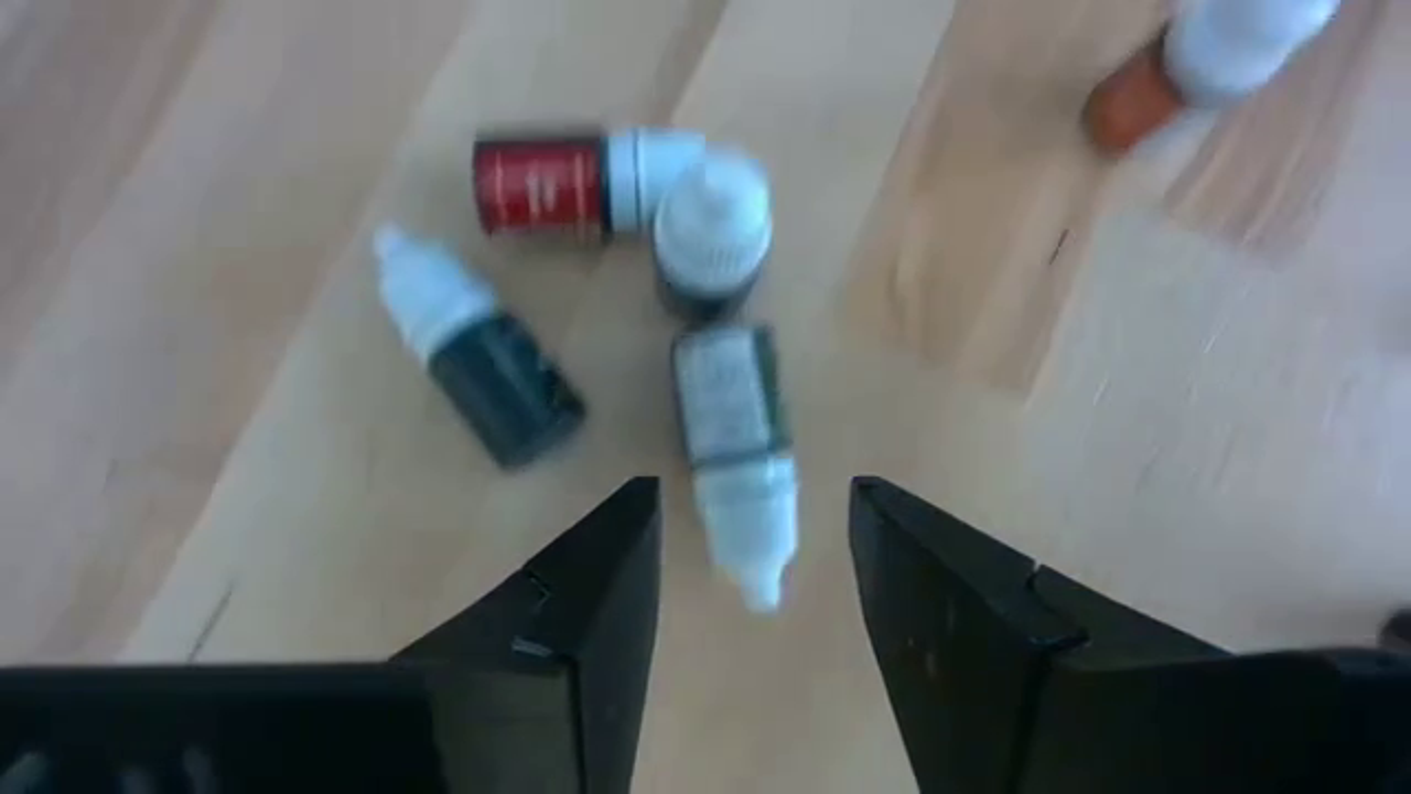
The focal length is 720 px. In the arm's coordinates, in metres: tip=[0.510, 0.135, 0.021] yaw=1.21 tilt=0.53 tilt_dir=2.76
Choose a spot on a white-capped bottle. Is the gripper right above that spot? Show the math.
White-capped bottle: at (722, 356)
Spot straight below the gripper: (765, 518)
Offset right in the picture ≈ -0.007 m
Offset up in the picture ≈ 0.026 m
Picture right, in the arm's axes = (cos(yaw), sin(yaw)) = (cos(1.21), sin(1.21)) = (0.353, 0.936)
Picture up, in the arm's axes = (-sin(yaw), cos(yaw)) = (-0.936, 0.353)
Move = offset right * picture right + offset up * picture up = -0.007 * (0.353, 0.936) + 0.026 * (-0.936, 0.353) = (-0.027, 0.003) m
Target = tip + move = (0.510, 0.135) + (-0.027, 0.003) = (0.483, 0.138) m
Length of the move = sqrt((-0.027)^2 + 0.003^2) = 0.027 m
Lined up (within 0.02 m)? 0.027 >= 0.02, so no
